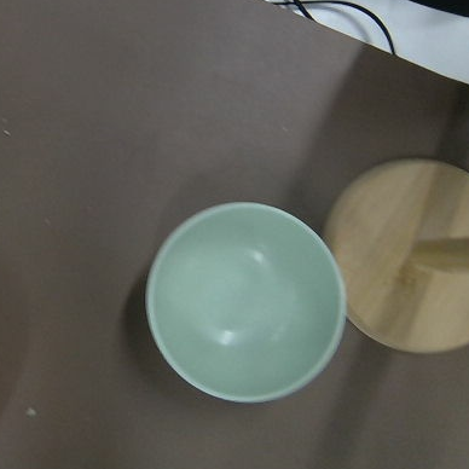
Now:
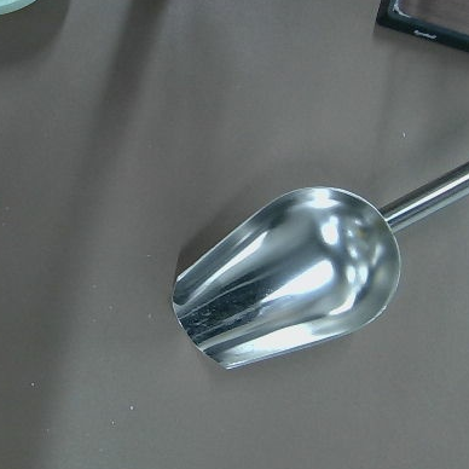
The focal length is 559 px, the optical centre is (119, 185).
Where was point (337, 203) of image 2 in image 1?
out of view
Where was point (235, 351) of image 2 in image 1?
out of view
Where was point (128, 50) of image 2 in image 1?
[347, 410]
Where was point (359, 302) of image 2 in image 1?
out of view
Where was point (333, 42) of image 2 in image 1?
out of view
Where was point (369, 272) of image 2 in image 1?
out of view
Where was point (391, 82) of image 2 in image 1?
out of view
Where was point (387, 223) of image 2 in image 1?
out of view
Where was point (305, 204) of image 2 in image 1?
out of view
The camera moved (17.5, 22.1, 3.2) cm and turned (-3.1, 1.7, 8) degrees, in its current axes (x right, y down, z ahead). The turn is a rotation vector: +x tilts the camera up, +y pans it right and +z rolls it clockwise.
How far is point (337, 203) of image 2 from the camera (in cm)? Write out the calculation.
In image 1: out of view, so can't triangulate
Depth by eye: about 35.9 cm
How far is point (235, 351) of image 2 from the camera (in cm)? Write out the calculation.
In image 1: out of view, so can't triangulate
Depth by eye: about 38.0 cm
